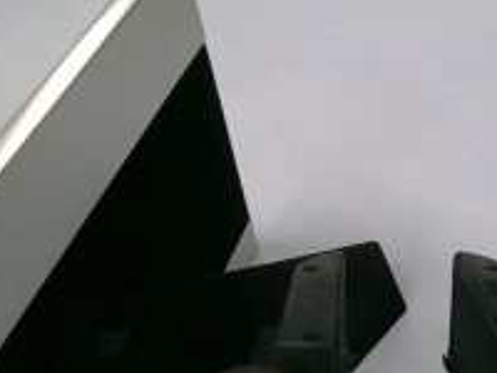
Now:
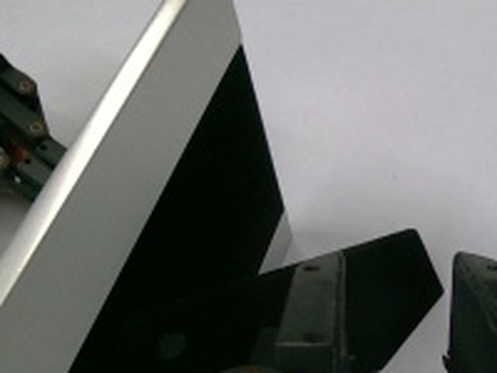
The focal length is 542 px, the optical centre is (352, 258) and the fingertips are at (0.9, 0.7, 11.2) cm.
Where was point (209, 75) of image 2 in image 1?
[168, 72]
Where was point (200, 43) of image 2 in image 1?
[157, 38]
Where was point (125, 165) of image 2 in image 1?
[69, 147]
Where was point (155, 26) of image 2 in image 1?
[109, 14]
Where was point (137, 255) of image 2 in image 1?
[79, 245]
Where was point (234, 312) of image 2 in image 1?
[180, 309]
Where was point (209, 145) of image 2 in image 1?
[168, 136]
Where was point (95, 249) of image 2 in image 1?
[30, 233]
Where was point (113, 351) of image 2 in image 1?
[47, 344]
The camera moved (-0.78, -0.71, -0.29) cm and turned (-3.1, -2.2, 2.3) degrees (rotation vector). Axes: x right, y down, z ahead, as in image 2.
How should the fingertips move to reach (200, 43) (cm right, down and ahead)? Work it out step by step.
Match in image 1: (157, 38)
Lens distortion: small
With the camera's turn undone = (157, 38) rotated by (3.1, 2.2, -2.3) degrees = (167, 14)
Disparity in x = 167 - 200 = -33 px
Pixels from centre = 167 - 352 = -185 px
Depth = (focal length · move right - pixels from centre · move ahead) / disparity = (542 · (-0.78) - (-185) · (-0.29)) / (-33) = (-422.76 - 53.65) / (-33) = -476.41 / (-33) = 14.4 cm
Right of the camera = (x - centre x) · depth / focal length = (200 - 352) · 14.4 / 542 = -4.0 cm
Down from the camera = (y - centre y) · depth / focal length = (43 - 258) · 14.4 / 542 = -5.7 cm
Offset = (right, down, depth) - fingertips = (-4.0, -5.7, 14.4) - (0.9, 0.7, 11.2) = (-4.9, -6.4, 3.2) cm
Would closing now pinch that exact spot? no
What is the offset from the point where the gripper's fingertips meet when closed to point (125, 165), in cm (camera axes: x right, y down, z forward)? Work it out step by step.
Match in image 1: (69, 147)
Lens distortion: small
With the camera's turn undone = (69, 147) rotated by (3.1, 2.2, -2.3) degrees = (87, 130)
Disparity in x = 87 - 125 = -38 px
Pixels from centre = 87 - 352 = -265 px
Depth = (focal length · move right - pixels from centre · move ahead) / disparity = (542 · (-0.78) - (-265) · (-0.29)) / (-38) = (-422.76 - 76.85) / (-38) = -499.61 / (-38) = 13.1 cm
Right of the camera = (x - centre x) · depth / focal length = (125 - 352) · 13.1 / 542 = -5.5 cm
Down from the camera = (y - centre y) · depth / focal length = (165 - 258) · 13.1 / 542 = -2.2 cm
Offset = (right, down, depth) - fingertips = (-5.5, -2.2, 13.1) - (0.9, 0.7, 11.2) = (-6.4, -2.9, 1.9) cm
Would closing now pinch that exact spot? no
